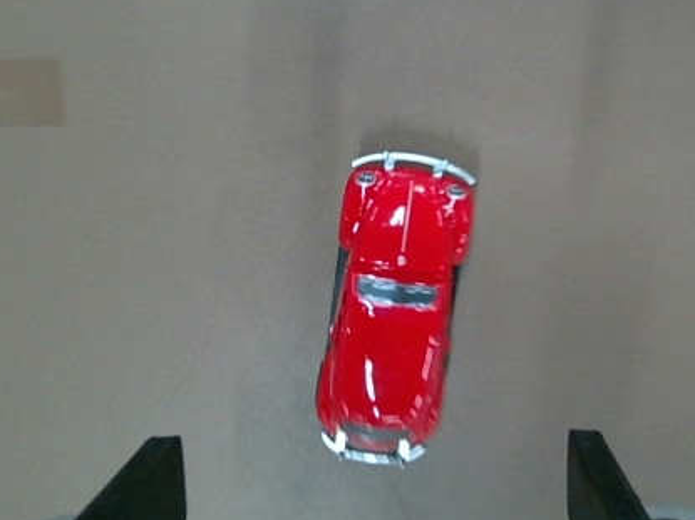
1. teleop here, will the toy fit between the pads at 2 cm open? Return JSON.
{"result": false}
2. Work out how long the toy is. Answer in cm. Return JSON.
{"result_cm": 11.6}
